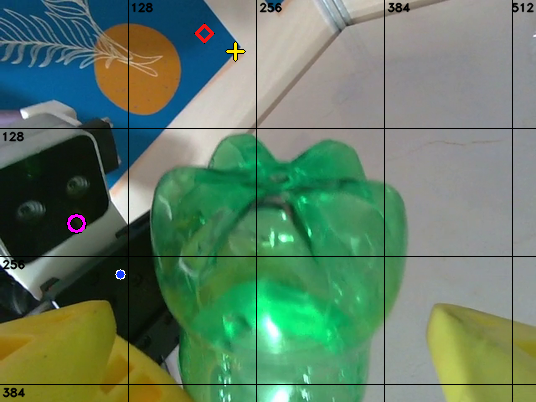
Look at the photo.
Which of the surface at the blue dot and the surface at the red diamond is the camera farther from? surface at the red diamond
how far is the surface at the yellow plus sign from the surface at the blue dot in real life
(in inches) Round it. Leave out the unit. 26
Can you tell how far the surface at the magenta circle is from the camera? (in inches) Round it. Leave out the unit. 5
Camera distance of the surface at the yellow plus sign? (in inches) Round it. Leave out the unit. 27
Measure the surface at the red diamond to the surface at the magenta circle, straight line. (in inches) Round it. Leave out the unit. 25
